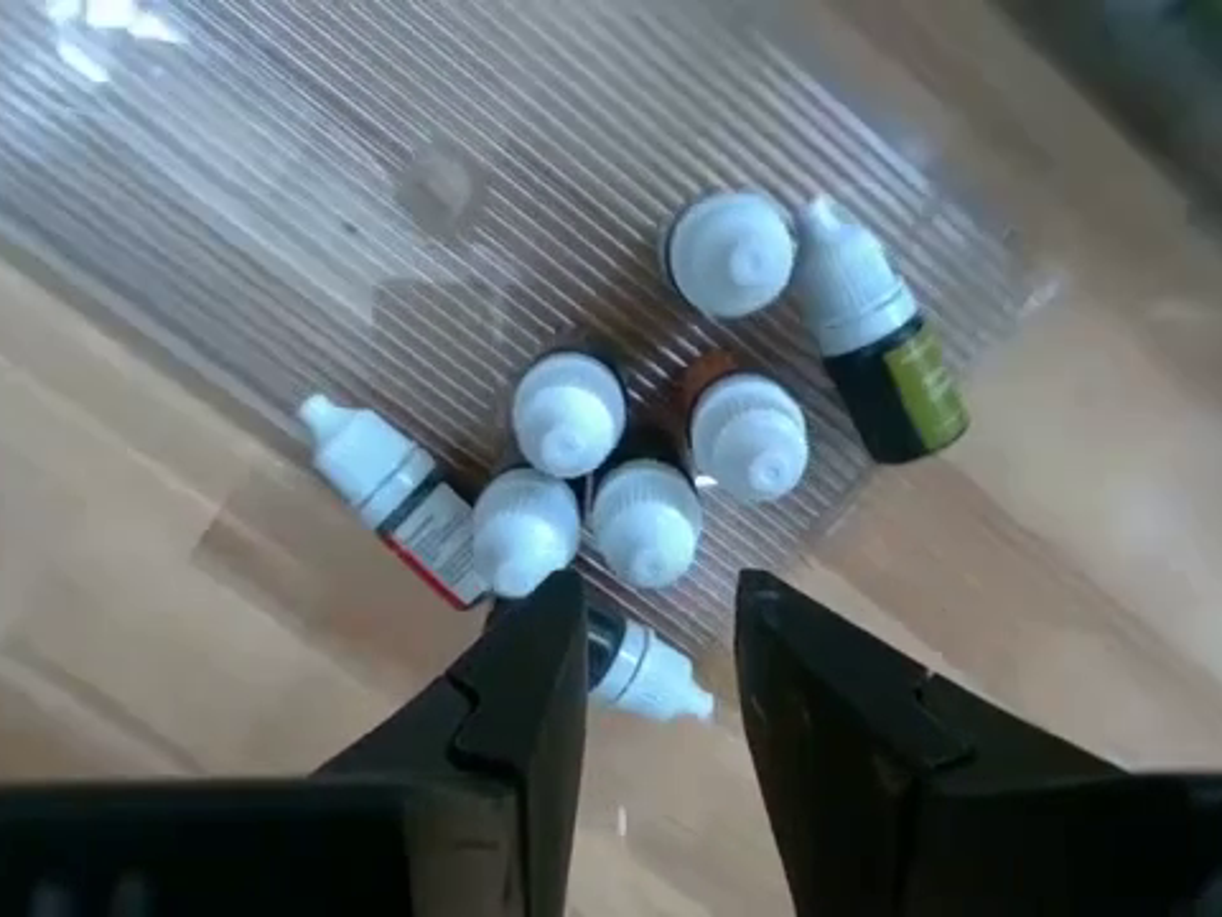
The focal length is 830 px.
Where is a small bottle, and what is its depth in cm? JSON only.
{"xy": [380, 469], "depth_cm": 15.0}
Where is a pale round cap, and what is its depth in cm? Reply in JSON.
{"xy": [571, 396], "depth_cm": 12.3}
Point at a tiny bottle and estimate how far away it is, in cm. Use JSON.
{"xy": [645, 500], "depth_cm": 13.3}
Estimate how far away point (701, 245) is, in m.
0.124
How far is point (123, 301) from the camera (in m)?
0.161
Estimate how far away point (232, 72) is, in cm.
14.8
